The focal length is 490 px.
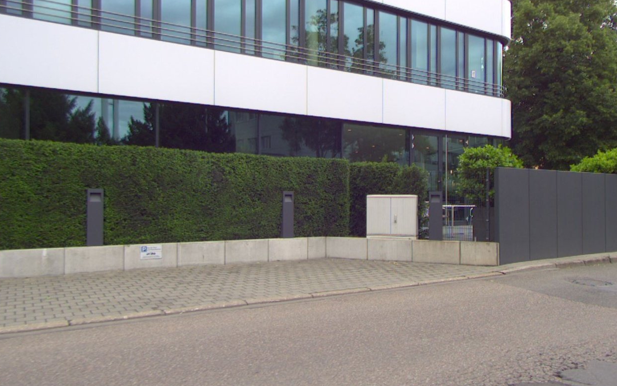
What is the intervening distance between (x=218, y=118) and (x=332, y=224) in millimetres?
21720

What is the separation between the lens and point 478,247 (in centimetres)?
1005

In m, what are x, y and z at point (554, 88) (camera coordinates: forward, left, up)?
(26.95, -13.54, 5.53)

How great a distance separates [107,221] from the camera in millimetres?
8968

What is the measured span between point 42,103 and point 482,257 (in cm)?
2728

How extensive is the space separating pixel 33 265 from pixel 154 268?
1986 millimetres

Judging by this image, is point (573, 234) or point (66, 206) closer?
point (66, 206)

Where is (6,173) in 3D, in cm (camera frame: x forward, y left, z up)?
(806, 501, 30)

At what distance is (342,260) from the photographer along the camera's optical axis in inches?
403

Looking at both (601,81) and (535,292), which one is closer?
(535,292)

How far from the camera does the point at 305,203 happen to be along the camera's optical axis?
11.1 meters

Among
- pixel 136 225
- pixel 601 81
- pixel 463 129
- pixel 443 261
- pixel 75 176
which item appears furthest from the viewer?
pixel 601 81

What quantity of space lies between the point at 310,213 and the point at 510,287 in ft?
15.7

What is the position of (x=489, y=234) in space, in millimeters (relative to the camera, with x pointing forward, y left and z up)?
(10301, -3814, -847)

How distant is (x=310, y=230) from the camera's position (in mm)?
11292

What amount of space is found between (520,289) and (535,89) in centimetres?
2377

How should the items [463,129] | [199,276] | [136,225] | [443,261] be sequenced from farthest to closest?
1. [463,129]
2. [443,261]
3. [136,225]
4. [199,276]

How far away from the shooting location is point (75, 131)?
29.6 m

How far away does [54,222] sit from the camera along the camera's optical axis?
27.8 ft

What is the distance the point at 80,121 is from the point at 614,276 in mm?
29789

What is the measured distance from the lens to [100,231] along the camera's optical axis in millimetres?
8927

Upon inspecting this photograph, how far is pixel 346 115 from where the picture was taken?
1430cm

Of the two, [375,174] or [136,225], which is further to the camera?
[375,174]
